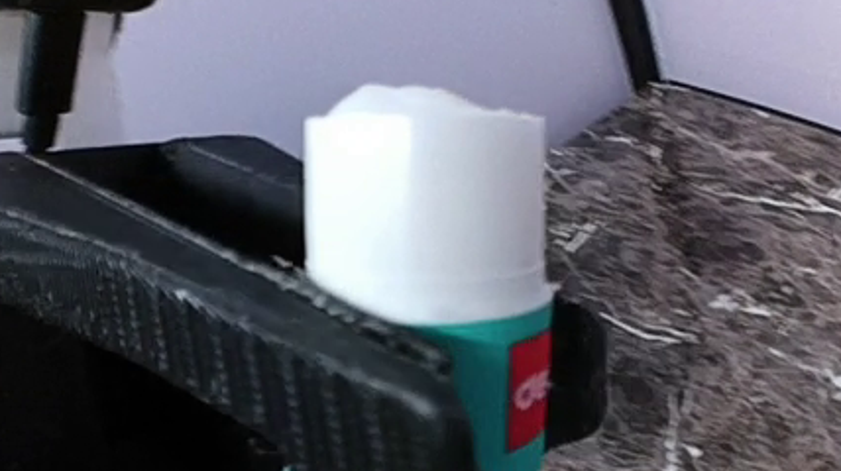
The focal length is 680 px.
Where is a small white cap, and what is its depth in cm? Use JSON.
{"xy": [427, 207], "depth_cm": 5.3}
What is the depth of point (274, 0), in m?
0.52
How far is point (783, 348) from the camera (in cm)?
40.7
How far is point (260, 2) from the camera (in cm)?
51.8
